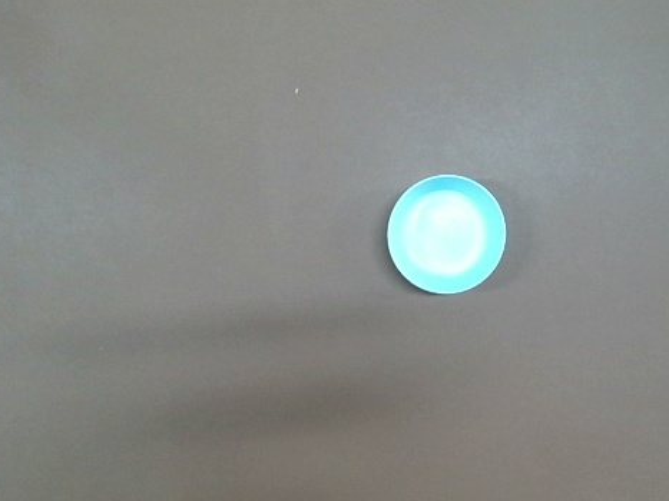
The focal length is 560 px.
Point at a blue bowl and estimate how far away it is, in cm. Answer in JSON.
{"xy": [446, 234], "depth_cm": 59.1}
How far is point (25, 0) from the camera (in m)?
0.57
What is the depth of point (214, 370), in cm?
63.6
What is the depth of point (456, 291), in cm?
58.7
